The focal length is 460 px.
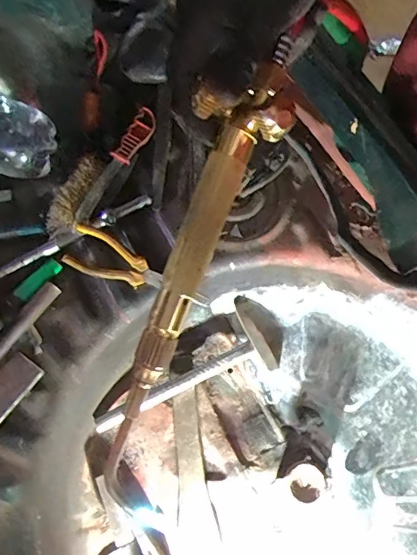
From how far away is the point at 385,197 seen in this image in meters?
0.412

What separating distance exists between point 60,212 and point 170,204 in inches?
5.91

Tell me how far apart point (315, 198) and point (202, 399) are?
1.143 ft

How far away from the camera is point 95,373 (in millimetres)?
638

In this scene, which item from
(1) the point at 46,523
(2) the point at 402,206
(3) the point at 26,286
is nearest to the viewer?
(2) the point at 402,206

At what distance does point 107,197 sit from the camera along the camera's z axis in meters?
0.657

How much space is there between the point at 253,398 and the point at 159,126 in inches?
17.06

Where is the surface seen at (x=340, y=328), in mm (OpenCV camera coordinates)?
(208, 81, 715)

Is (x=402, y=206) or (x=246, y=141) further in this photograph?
(x=402, y=206)

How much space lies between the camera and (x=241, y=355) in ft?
2.304

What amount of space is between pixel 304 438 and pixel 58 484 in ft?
1.131

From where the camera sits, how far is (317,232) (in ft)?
2.069

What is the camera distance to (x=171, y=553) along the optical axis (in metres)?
0.619

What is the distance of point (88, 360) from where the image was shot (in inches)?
24.34

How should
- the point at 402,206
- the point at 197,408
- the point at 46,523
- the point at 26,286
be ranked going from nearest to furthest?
the point at 402,206 → the point at 46,523 → the point at 26,286 → the point at 197,408

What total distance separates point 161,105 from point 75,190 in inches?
7.32

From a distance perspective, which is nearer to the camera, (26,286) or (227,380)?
(26,286)

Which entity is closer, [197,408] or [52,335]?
[52,335]

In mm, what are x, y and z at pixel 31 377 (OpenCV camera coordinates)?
(-223, 127, 587)

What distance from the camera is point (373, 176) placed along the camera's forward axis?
0.417m

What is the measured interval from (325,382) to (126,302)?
0.326m

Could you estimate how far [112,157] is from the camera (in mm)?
666

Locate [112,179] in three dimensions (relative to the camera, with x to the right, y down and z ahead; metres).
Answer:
(-0.134, -0.138, 0.664)
